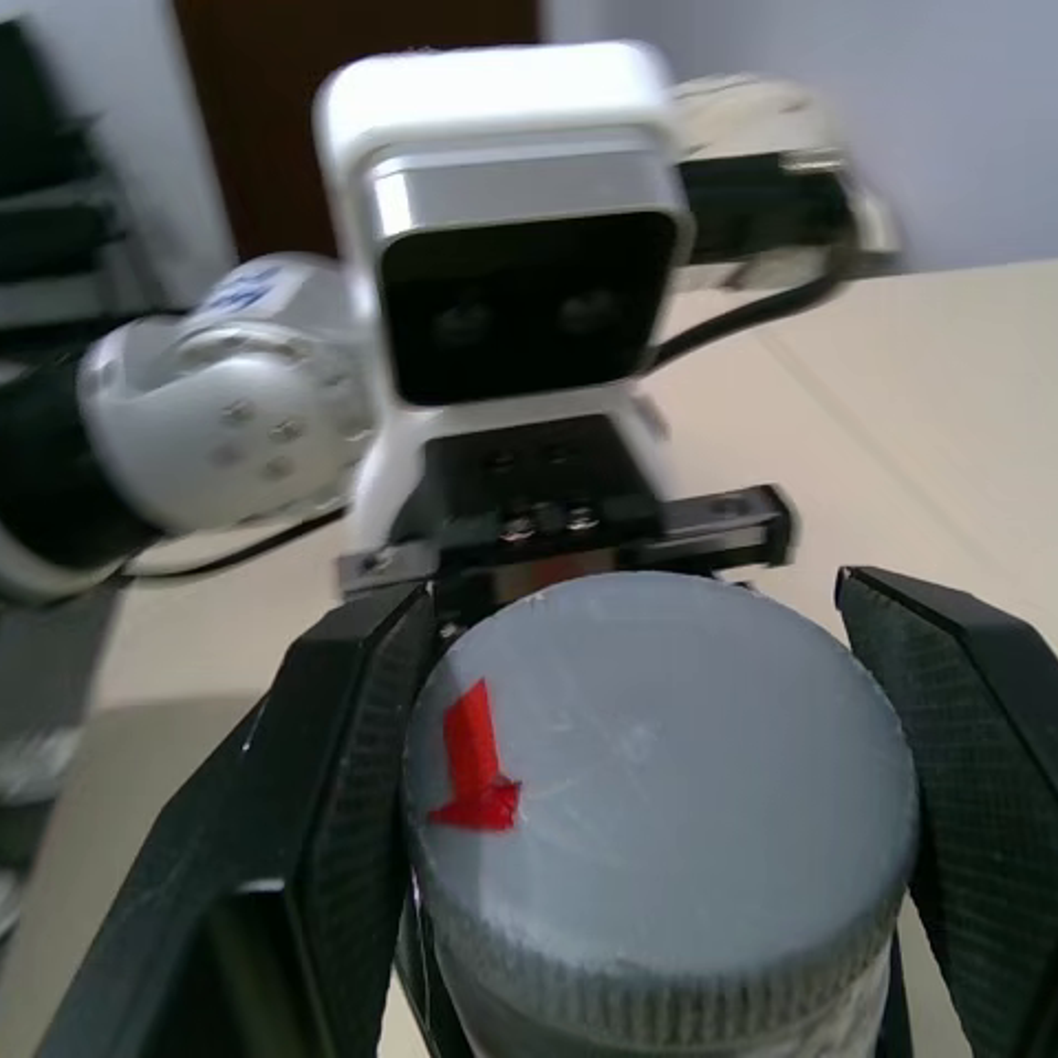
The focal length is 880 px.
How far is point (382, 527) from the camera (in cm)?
15.6
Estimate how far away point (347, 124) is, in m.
0.11
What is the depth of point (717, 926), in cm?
6.4
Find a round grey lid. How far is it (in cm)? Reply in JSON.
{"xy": [660, 792], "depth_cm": 7.3}
